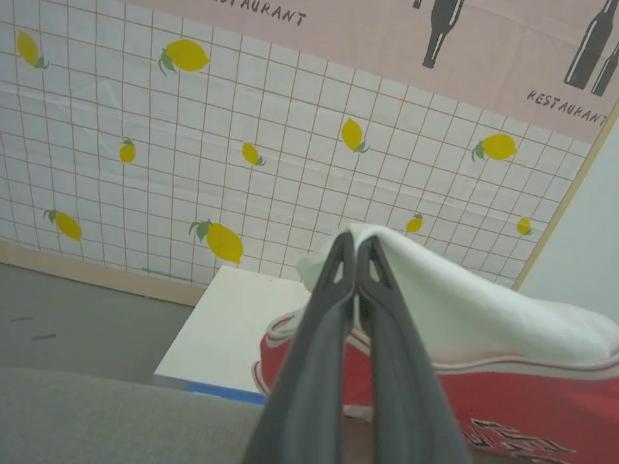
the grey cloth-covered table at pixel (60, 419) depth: 8.9in
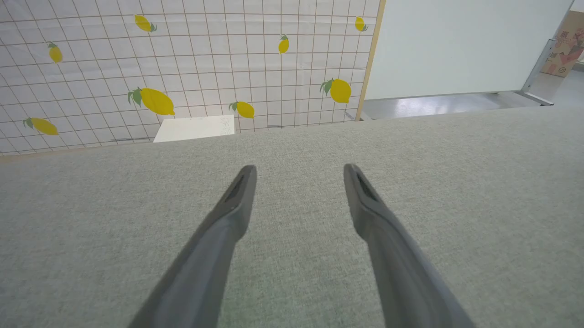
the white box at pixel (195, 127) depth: 27.0in
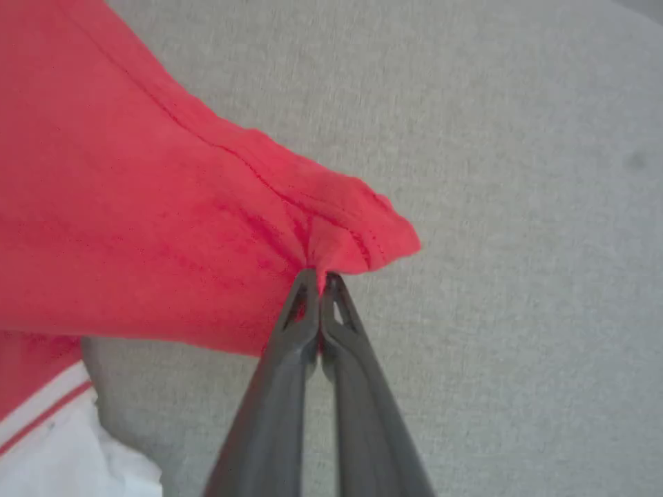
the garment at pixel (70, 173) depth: 5.8in
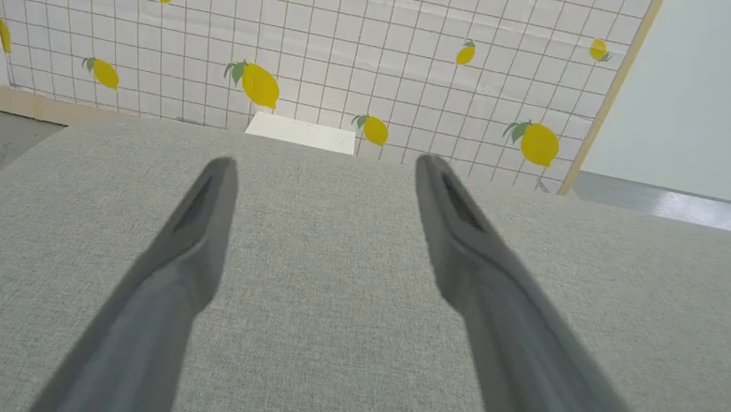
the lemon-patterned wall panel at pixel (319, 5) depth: 32.6in
